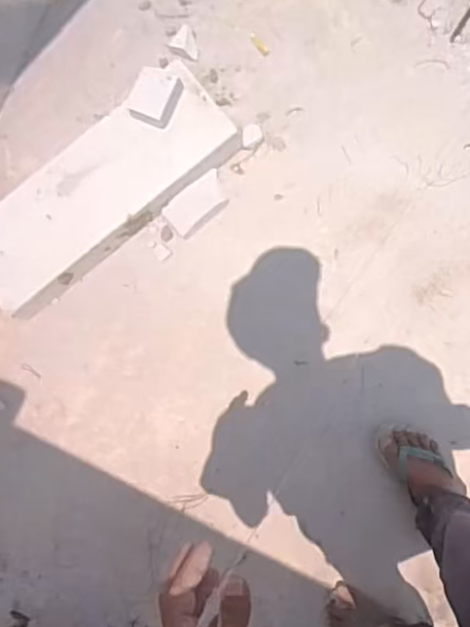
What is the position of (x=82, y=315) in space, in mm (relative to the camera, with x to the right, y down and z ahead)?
(-301, 14, 1424)

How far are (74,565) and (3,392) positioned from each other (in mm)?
373

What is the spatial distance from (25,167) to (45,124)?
0.322ft

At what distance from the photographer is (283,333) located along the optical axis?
4.536 feet

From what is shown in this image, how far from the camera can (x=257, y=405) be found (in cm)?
136.5

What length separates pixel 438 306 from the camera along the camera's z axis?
1.36 metres

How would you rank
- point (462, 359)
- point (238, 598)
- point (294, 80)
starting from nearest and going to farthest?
point (238, 598) < point (462, 359) < point (294, 80)

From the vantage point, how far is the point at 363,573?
1.26m

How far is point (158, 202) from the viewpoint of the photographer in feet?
4.67

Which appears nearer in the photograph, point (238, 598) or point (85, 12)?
point (238, 598)

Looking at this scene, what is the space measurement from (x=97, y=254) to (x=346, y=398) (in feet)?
1.88

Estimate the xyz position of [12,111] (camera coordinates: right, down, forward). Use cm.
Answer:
(-44.0, -39.4, 151.2)

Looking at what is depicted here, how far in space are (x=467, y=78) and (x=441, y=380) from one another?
623 mm

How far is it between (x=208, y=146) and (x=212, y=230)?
6.29 inches

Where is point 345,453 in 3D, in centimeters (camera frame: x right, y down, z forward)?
(22.3, 28.2, 131.8)

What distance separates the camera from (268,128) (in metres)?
1.46

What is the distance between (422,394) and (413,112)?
0.58 meters

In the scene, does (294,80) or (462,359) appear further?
(294,80)

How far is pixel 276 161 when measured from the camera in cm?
144.7

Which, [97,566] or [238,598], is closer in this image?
[238,598]

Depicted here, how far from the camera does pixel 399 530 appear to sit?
1.26 m

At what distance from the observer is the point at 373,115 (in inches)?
56.78

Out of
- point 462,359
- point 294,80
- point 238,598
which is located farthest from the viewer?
point 294,80
